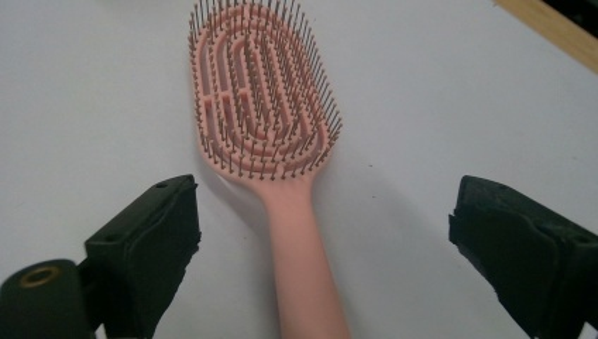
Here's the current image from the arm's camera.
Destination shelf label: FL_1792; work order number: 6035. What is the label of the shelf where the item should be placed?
The destination shelf label is FL_1792.
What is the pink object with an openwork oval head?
The pink object is a hairbrush.
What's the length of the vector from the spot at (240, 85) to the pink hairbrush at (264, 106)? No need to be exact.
About 19 mm.
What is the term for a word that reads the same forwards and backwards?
A palindrome
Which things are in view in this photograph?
A hairbrush, a white surface, a strip of light brown edging and the two dark fingers of a gripper are in view.
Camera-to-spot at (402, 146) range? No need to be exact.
About 187 mm.
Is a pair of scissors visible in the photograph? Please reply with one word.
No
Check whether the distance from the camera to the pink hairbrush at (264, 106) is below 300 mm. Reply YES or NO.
YES.
